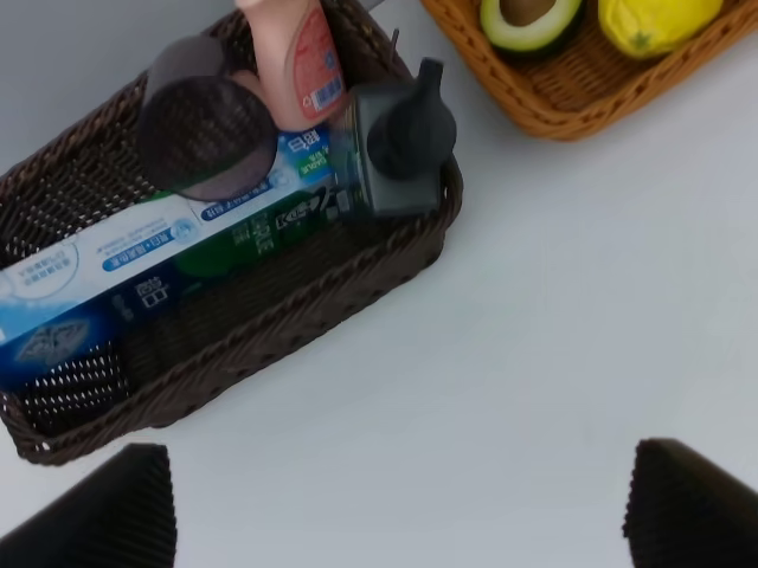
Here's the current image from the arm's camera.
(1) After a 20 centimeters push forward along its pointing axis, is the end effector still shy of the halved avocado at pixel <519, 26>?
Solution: Yes
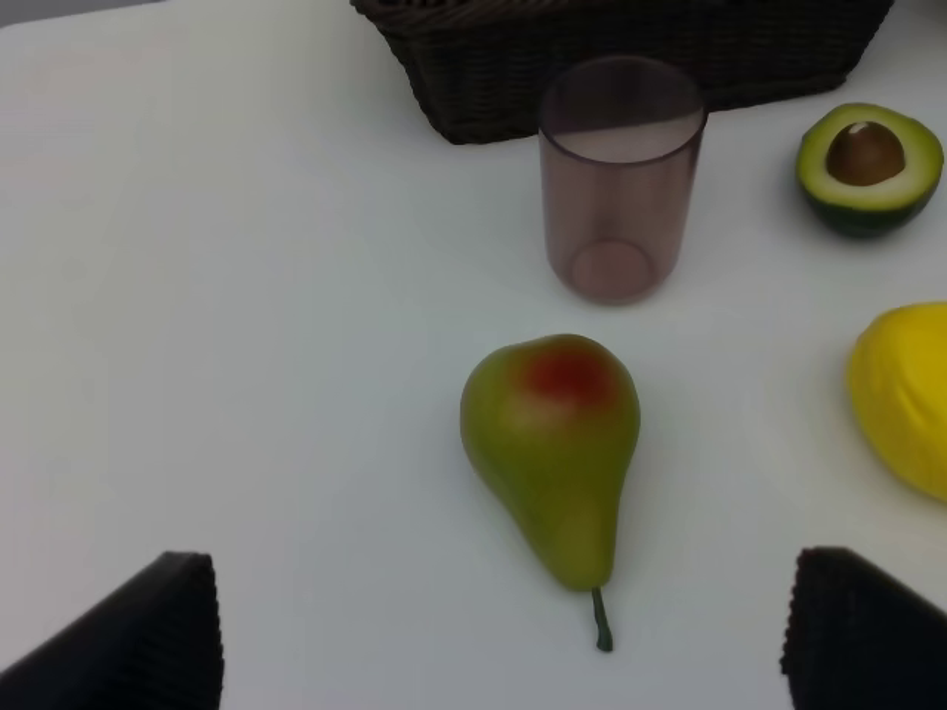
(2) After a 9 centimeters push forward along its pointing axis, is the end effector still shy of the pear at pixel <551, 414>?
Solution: Yes
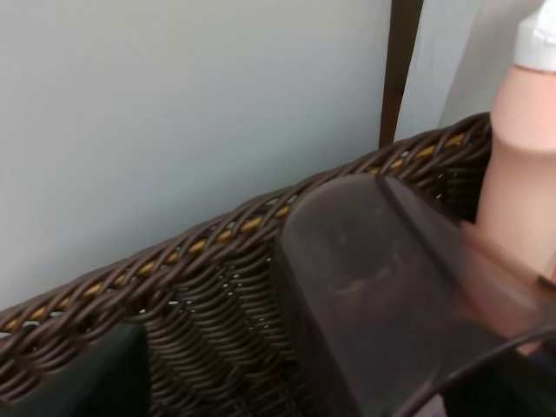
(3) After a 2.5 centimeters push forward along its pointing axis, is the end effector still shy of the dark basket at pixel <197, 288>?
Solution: Yes
